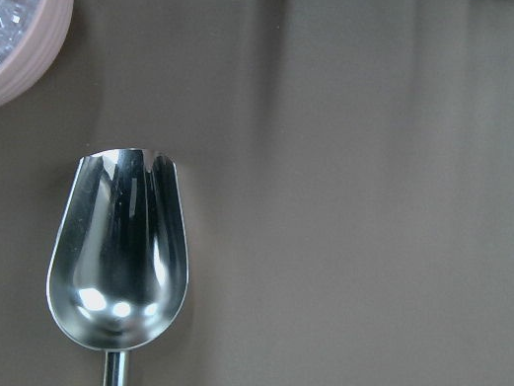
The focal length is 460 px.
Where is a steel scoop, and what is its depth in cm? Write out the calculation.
Pixel: (116, 253)
Edges: (46, 288), (172, 320)
Size in pixels = √((172 − 46)² + (320 − 288)²) = 130 px
Actual size ≈ 9.0 cm
Distance from the camera = focal length × actual size ÷ size in pixels = 460 × 9.0 ÷ 130 = 31.8 cm
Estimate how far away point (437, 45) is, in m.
0.357
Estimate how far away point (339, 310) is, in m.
0.362
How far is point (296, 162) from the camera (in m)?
0.358
